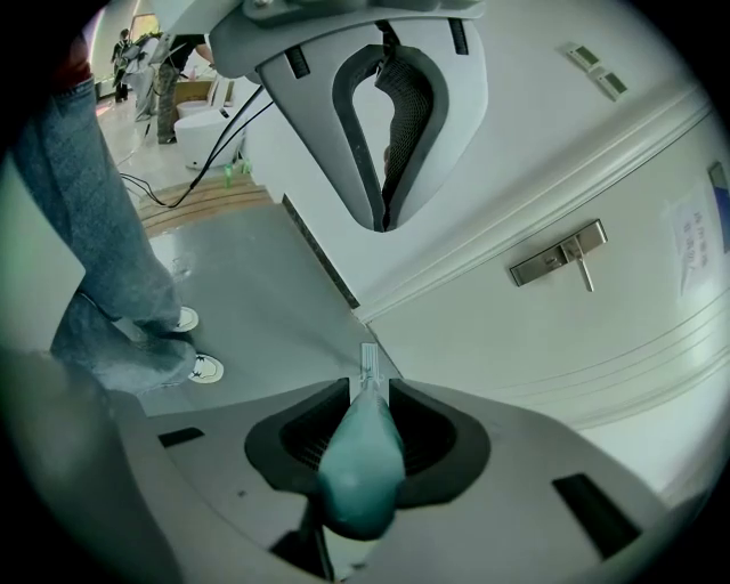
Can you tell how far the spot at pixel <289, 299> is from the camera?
0.963 meters
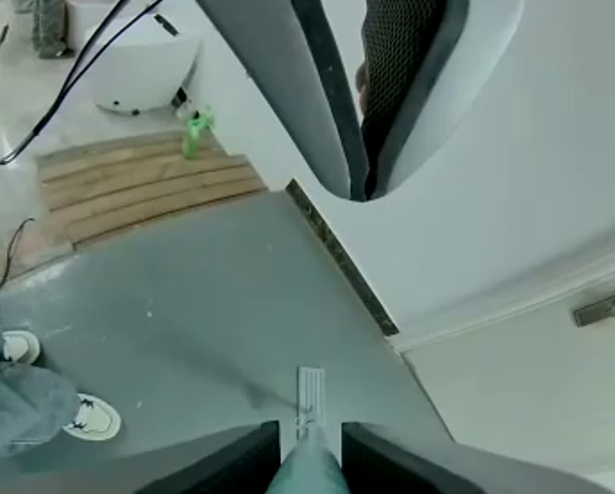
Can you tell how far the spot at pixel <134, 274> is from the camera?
0.887 meters
